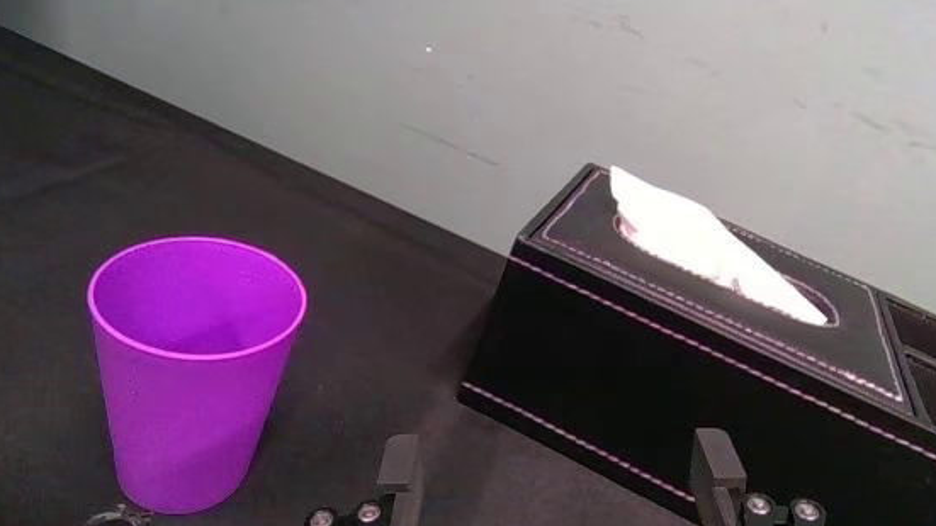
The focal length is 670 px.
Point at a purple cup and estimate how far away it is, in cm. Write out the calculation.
Pixel: (196, 314)
Endpoints: (187, 238), (228, 496)
Span in the image = sqrt((228 - 187)^2 + (496 - 238)^2) = 261 px
Actual span ≈ 9.3 cm
Distance = focal length * actual span / span in the image = 670 * 9.3 / 261 = 23.9 cm
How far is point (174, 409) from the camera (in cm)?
19.7
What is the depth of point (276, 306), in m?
0.24
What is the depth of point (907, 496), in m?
0.26
